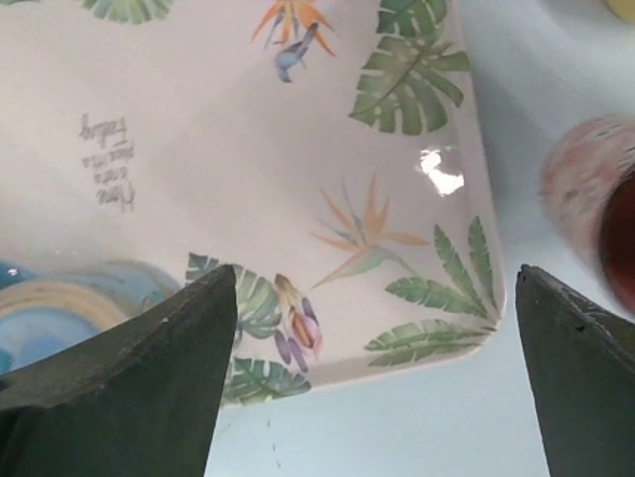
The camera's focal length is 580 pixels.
depth of the spot at pixel (569, 443)
I need it in cm.
Approx. 10.5 cm.
Determine whether the spot at pixel (451, 399) is located at a distance greater than 60 cm from the camera.
No.
The spot at pixel (160, 439) or the spot at pixel (406, 281): which one is farther away from the camera?
The spot at pixel (406, 281).
Depth of the spot at pixel (278, 278) from the viewer, in cm?
Approx. 37.2 cm.
How far is the spot at pixel (393, 120) from where the picture was taken, in cm?
Approx. 37.5 cm.
Say the depth of the spot at pixel (454, 321). I need it in cm.
Approx. 37.7 cm.
